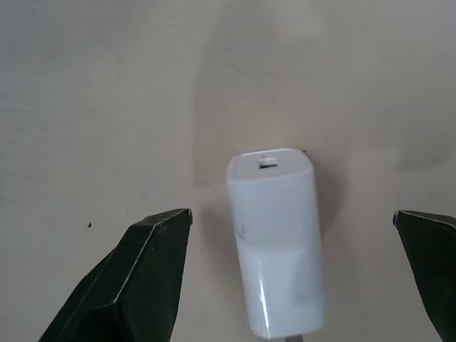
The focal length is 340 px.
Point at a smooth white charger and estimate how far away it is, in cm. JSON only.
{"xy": [275, 241], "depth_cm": 9.9}
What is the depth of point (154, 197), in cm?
12.2
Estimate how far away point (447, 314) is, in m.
0.08
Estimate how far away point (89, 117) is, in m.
0.11
